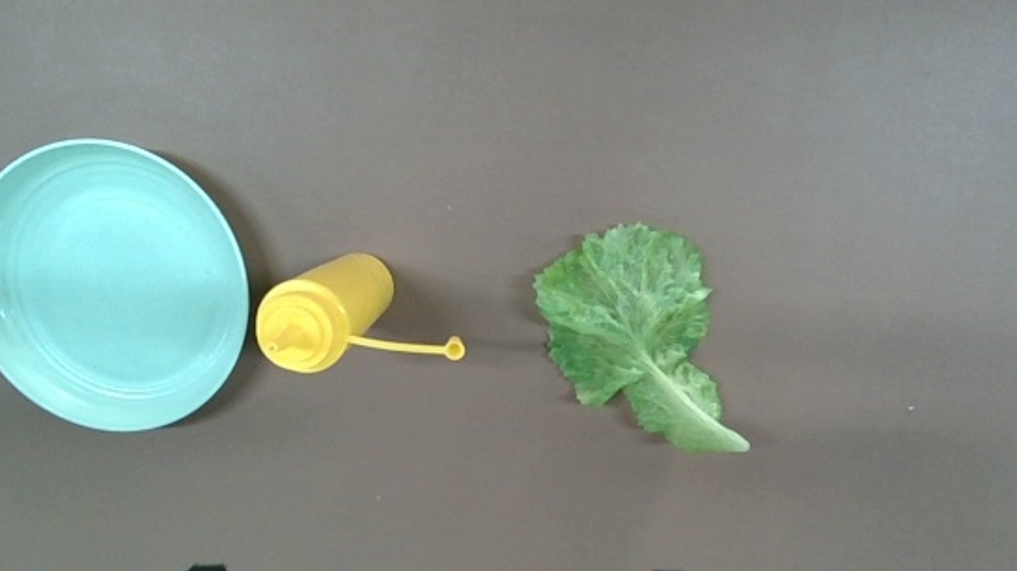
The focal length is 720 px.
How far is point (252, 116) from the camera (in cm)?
47.9
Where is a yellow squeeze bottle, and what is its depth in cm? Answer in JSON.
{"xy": [312, 316], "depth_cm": 35.0}
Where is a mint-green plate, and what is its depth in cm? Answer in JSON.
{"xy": [105, 282], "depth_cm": 50.3}
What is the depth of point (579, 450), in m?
0.52
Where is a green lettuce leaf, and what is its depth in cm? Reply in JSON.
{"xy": [624, 306], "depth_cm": 47.3}
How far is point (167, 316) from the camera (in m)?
0.51
